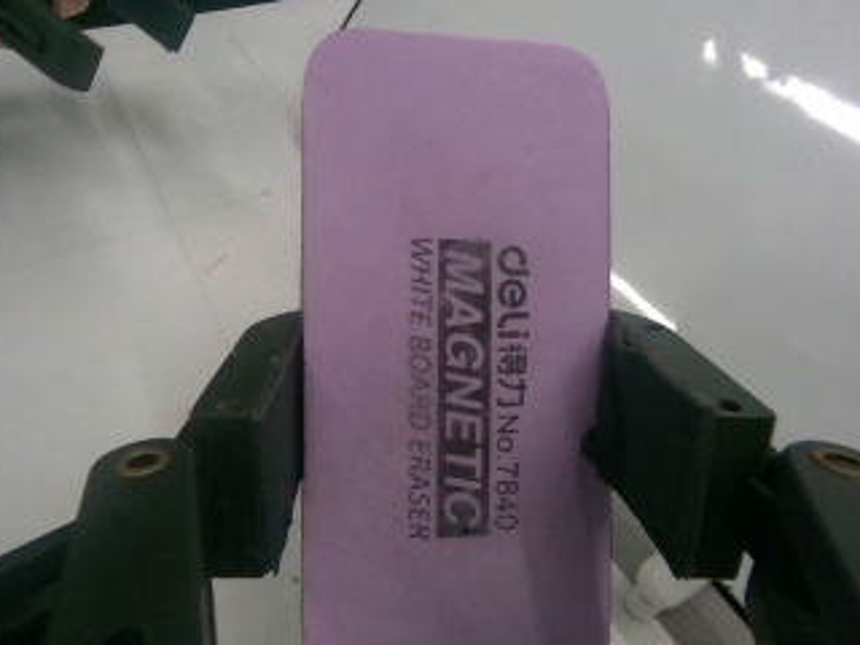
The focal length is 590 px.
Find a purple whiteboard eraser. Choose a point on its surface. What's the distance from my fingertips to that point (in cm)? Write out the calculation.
Where the fingertips would meet: pixel (445, 356), depth ~ 11.2 cm
Purple whiteboard eraser: pixel (458, 149), depth ~ 8.8 cm
Forward = object depth - fingertip depth = 8.8 - 11.2 = -2.4 cm
Right of the fingertips ~ 0.0 cm
Down from the fingertips ~ -3.3 cm
Straight-line distance = sqrt(forward**2 + right**2 + down**2) = sqrt((-2.4)**2 + 0.0**2 + (-3.3)**2) = 4.1 cm
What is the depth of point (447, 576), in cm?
8.9
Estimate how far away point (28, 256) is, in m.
0.274
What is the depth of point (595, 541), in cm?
9.2
